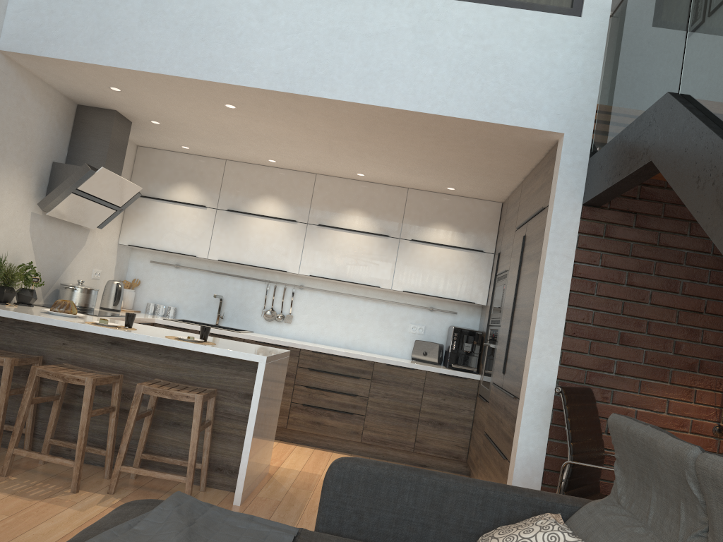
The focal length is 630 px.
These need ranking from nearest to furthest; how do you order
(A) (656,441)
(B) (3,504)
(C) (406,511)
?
(A) (656,441) → (C) (406,511) → (B) (3,504)

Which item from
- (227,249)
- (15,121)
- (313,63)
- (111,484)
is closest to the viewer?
(111,484)

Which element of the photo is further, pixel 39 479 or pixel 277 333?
pixel 277 333

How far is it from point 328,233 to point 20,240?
2.49 metres

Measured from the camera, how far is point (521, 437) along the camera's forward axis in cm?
347

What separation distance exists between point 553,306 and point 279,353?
1.70 meters

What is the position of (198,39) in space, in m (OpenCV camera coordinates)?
(-0.98, -1.39, 3.77)

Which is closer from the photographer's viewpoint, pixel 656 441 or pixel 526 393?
pixel 656 441

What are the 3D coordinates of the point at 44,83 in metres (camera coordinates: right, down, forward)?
(-2.20, -1.30, 4.35)

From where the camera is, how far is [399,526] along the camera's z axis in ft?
7.23

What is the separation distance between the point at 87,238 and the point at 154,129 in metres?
1.08

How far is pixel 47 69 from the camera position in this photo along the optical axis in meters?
4.06

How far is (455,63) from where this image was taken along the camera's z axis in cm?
367

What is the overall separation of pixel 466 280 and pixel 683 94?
10.7 feet

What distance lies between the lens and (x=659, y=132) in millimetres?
2554

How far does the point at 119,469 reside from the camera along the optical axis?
3373 millimetres

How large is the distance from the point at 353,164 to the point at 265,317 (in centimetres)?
175

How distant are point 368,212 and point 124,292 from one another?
2.44m

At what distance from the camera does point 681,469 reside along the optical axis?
1.61 m

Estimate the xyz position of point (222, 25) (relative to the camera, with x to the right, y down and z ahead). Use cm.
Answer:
(-84, -148, 377)

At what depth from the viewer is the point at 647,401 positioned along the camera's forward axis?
11.3 feet

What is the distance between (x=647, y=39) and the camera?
3.04 meters

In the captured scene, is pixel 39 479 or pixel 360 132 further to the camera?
pixel 360 132
